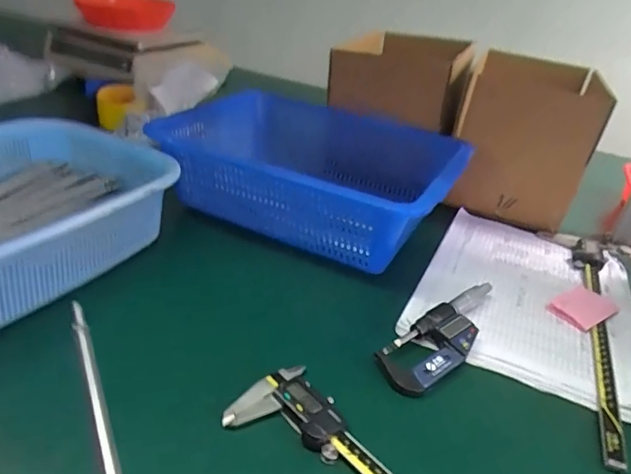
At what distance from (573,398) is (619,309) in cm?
16.0

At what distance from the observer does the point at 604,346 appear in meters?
0.486

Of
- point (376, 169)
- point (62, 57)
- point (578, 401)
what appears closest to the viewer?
point (578, 401)

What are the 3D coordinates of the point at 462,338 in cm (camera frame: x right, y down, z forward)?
(13.5, 9.2, 45.3)

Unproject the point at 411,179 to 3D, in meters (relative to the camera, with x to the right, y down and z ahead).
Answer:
(0.132, -0.079, 0.681)

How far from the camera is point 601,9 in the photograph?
2.837 feet

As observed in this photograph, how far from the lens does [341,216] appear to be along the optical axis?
52.5 centimetres

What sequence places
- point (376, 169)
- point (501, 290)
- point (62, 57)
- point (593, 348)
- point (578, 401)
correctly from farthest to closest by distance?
point (62, 57) > point (376, 169) > point (501, 290) > point (593, 348) > point (578, 401)

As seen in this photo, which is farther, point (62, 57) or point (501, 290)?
point (62, 57)

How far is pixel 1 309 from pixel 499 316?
456 millimetres

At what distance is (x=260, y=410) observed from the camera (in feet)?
1.232

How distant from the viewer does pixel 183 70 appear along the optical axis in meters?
0.826

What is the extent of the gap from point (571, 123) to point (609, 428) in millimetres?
411

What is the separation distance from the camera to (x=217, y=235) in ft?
1.894

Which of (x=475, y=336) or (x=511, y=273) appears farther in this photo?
(x=511, y=273)

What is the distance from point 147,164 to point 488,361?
15.92 inches

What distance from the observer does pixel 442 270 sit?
0.575 meters

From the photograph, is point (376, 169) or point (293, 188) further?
point (376, 169)

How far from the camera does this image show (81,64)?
0.854m

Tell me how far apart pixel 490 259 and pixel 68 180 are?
0.497 meters

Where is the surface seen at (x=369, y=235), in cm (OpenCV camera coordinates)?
(5.9, -0.1, 53.5)

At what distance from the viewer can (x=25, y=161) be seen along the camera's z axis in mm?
539

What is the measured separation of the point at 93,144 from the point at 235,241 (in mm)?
192
